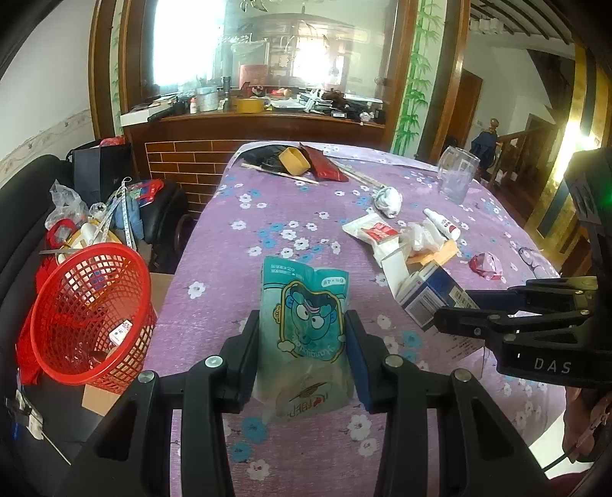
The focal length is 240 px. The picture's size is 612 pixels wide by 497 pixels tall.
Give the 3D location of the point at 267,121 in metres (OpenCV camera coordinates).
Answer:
(-0.141, -0.501, 0.773)

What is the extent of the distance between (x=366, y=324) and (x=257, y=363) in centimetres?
19.3

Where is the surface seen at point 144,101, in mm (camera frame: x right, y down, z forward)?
(-813, -782, 787)

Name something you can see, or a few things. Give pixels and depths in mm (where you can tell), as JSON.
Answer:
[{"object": "carton", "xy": [425, 291], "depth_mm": 151}, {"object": "teal cartoon snack packet", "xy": [304, 325], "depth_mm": 107}, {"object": "red mesh basket", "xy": [88, 310]}]

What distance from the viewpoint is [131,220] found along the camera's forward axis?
27.73 inches

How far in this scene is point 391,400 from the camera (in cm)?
6.2

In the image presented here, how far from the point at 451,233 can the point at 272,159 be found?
16.39 inches

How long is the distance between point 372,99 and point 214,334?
40.66 inches

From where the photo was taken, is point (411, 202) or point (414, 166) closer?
point (411, 202)

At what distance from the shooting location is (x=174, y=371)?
0.613ft

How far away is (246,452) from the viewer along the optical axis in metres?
0.14

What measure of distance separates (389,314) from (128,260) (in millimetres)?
351

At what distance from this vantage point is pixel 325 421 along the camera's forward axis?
0.17 meters

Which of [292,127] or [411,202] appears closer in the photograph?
[411,202]

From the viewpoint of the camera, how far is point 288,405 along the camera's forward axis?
0.09m

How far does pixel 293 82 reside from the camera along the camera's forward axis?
0.84 meters

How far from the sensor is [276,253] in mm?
331

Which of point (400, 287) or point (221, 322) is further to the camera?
point (221, 322)
